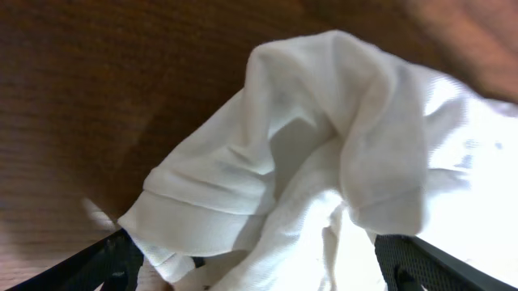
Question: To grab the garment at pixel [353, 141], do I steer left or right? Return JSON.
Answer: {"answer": "right"}

